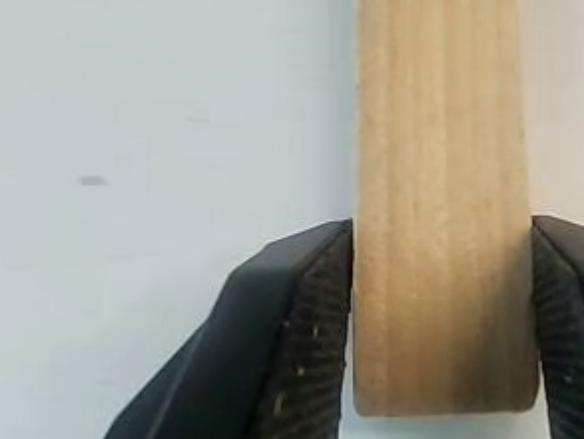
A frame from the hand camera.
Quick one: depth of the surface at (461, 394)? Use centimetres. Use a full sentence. From the viewpoint of this photo, the surface at (461, 394) is 8.6 centimetres away.
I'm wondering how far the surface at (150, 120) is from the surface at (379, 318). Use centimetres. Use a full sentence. The Euclidean distance from the surface at (379, 318) to the surface at (150, 120) measures 6.0 centimetres.
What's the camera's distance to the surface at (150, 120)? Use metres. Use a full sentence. Seen from the camera, the surface at (150, 120) lies at a depth of 0.120 metres.
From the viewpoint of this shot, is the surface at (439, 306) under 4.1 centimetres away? No
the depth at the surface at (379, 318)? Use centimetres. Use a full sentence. The camera sees the surface at (379, 318) at a depth of 8.8 centimetres.
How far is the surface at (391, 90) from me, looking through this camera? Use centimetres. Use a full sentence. Seen from the camera, the surface at (391, 90) lies at a depth of 9.4 centimetres.
